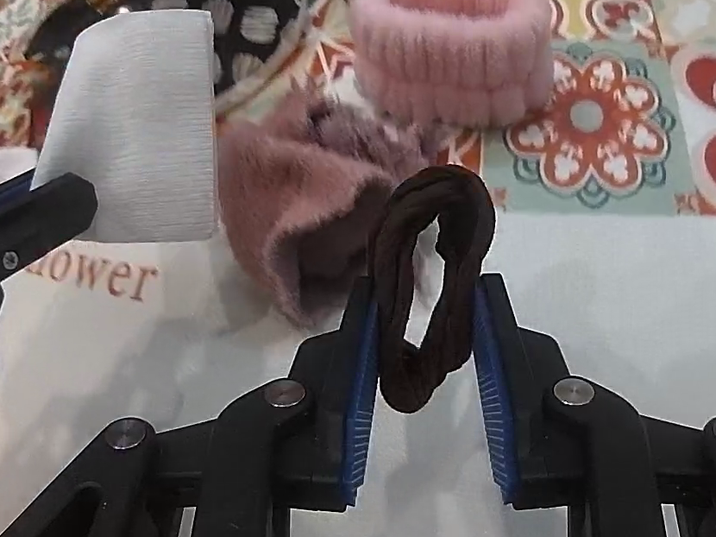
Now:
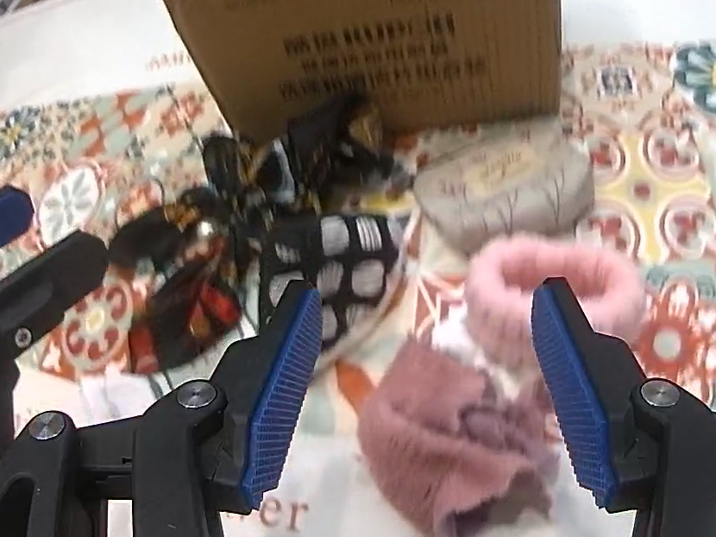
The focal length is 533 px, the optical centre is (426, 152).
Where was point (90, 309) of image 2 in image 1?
[5, 105]
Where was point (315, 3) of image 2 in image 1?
out of view
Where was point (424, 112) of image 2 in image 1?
out of view
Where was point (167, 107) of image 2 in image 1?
out of view
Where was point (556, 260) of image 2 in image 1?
out of view
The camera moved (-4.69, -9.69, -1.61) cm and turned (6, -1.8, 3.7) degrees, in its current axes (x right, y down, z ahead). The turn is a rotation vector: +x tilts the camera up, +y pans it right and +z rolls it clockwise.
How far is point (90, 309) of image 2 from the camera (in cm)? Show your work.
In image 1: (5, 105)
Lens distortion: too large to triangulate
Depth ≈ 31.6 cm
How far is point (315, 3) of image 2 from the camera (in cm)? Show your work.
In image 1: out of view, so can't triangulate
Depth ≈ 28.4 cm
